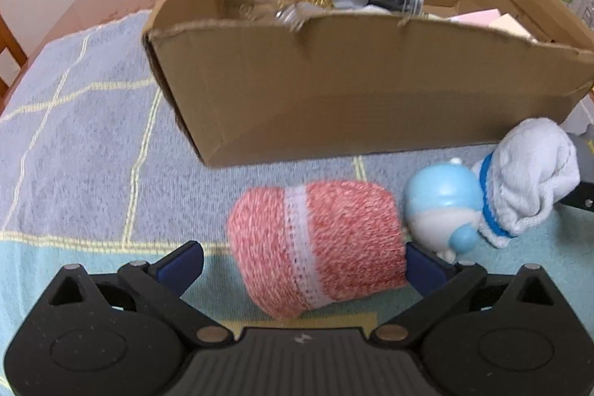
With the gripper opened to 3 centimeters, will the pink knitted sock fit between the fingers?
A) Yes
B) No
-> B
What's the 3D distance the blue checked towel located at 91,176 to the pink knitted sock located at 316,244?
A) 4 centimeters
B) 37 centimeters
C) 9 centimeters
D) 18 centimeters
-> D
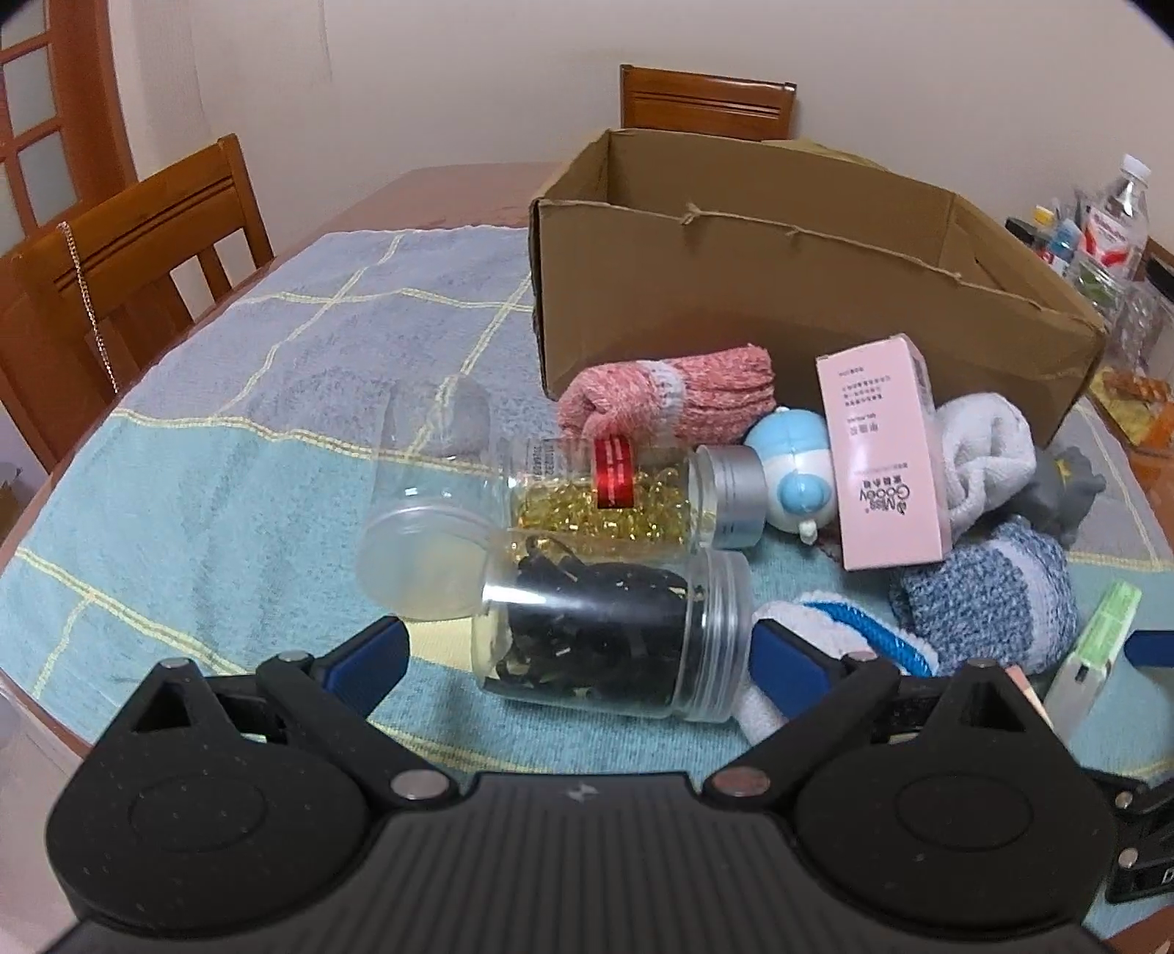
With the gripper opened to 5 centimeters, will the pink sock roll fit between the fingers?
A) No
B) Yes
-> B
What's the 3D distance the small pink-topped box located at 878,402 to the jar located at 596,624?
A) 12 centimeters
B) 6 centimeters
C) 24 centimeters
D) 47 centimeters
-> A
